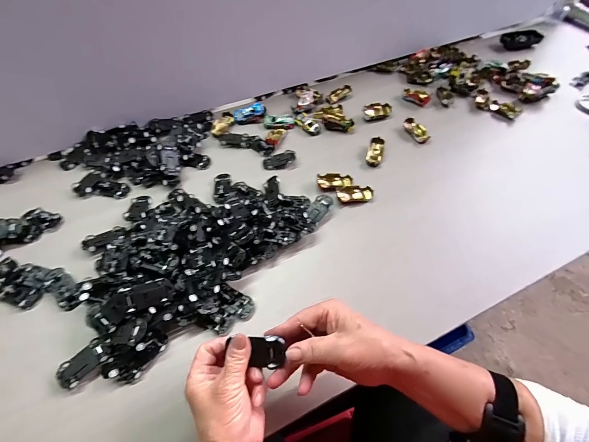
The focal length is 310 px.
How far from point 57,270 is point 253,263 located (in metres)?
0.280

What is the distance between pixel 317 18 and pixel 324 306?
119.8cm

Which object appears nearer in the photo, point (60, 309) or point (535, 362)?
point (60, 309)

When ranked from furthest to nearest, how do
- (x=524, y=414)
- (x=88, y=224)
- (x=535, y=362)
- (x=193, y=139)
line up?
1. (x=535, y=362)
2. (x=193, y=139)
3. (x=88, y=224)
4. (x=524, y=414)

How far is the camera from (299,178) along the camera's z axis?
56.1cm

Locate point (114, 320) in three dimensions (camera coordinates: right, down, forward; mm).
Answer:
(-223, 124, 383)

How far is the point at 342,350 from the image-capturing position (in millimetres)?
288

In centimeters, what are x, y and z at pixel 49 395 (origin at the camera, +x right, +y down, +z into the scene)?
(-28.7, 20.4, 36.2)

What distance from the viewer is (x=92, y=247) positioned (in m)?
0.461

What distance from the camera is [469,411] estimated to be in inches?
11.29

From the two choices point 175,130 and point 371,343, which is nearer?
point 371,343

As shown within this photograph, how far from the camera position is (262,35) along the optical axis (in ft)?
4.057

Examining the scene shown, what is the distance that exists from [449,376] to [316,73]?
1.225 meters

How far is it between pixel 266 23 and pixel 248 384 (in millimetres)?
1305

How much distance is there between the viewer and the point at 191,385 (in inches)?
11.98

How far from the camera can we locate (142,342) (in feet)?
1.230

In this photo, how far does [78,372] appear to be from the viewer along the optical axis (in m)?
0.369

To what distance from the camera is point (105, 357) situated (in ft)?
1.241

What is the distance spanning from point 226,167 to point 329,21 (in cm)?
89.6

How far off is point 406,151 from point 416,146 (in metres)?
0.028

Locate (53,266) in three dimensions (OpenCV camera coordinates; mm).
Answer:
(-352, 67, 452)

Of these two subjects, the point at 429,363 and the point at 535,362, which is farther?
the point at 535,362

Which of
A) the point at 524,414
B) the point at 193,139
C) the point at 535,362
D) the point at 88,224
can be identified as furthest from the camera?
the point at 535,362
